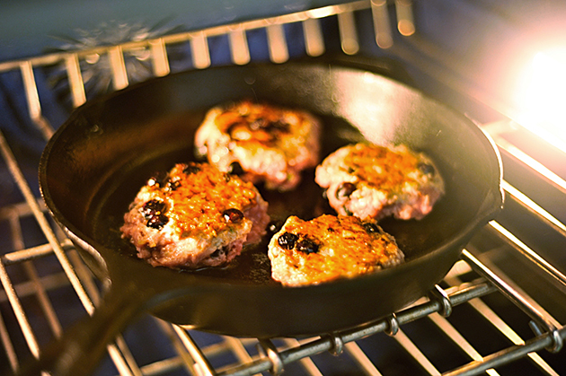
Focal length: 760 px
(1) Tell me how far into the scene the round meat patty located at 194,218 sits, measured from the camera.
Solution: 15.7 inches
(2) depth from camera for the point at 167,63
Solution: 21.4 inches
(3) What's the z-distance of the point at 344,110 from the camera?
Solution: 19.5 inches
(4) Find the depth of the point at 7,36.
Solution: 19.4 inches
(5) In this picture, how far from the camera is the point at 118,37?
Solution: 20.7 inches
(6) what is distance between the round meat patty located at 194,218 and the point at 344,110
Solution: 5.7 inches
